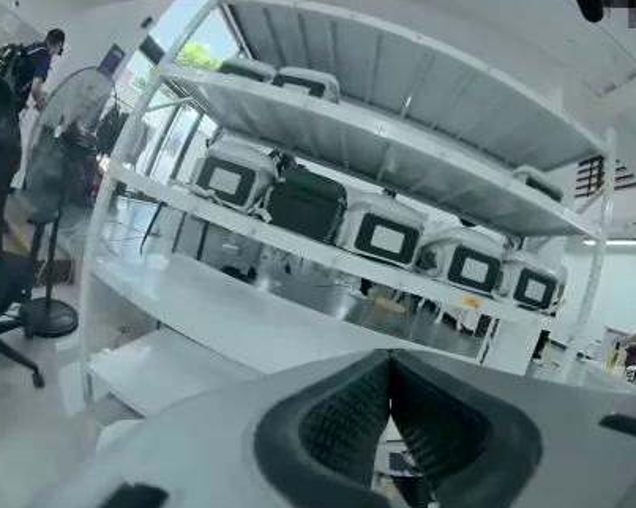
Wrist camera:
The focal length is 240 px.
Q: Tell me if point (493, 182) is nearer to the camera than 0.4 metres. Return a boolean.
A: false
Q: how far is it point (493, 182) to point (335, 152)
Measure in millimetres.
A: 728 millimetres
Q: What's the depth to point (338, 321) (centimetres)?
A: 126.7 centimetres
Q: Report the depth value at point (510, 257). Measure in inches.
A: 30.4 inches
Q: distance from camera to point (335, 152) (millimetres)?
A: 1080 millimetres
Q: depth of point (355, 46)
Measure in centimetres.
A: 80.7 centimetres
